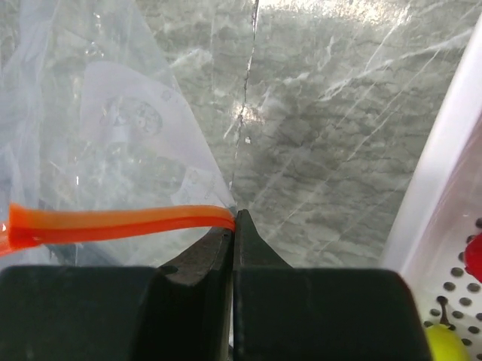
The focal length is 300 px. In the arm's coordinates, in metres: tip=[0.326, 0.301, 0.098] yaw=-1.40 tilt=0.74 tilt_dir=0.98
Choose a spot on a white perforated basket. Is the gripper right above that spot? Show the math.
White perforated basket: at (432, 256)
Spot straight below the gripper: (304, 167)
Offset right in the picture: about 0.089 m
Offset up in the picture: about -0.038 m
Picture right, in the arm's axes = (cos(yaw), sin(yaw)) = (cos(-1.40), sin(-1.40)) = (0.170, -0.985)
Picture up, in the arm's axes = (-sin(yaw), cos(yaw)) = (0.985, 0.170)
Move = offset right * picture right + offset up * picture up = 0.089 * (0.170, -0.985) + (-0.038) * (0.985, 0.170) = (-0.022, -0.094) m
Goal = tip + move = (0.326, 0.301) + (-0.022, -0.094) = (0.304, 0.207) m
Distance to move = sqrt((-0.022)^2 + (-0.094)^2) = 0.097 m
Lined up (within 0.02 m)? 0.097 >= 0.02, so no
